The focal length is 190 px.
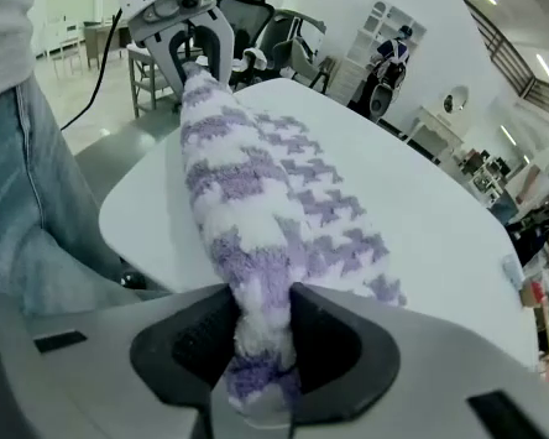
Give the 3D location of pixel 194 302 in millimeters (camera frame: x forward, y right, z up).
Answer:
(80, -37, -39)

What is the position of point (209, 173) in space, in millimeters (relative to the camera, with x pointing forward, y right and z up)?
(117, -43, 30)

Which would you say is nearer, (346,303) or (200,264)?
(346,303)

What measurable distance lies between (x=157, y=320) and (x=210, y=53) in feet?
0.910

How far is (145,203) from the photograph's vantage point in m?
0.172

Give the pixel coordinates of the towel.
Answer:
(263, 199)

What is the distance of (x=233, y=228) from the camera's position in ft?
0.358

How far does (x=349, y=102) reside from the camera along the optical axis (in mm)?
3570

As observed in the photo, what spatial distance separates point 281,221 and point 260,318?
0.192ft

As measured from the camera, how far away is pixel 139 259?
0.479 ft

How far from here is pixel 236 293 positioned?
3.91 inches

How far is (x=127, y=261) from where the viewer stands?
0.469 ft

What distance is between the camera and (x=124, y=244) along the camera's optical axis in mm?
147

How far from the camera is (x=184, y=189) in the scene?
0.195 metres

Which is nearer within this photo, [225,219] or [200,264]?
[225,219]

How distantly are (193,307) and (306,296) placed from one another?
0.055 m

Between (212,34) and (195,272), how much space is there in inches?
10.28

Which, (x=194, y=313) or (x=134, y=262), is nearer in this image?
(x=194, y=313)
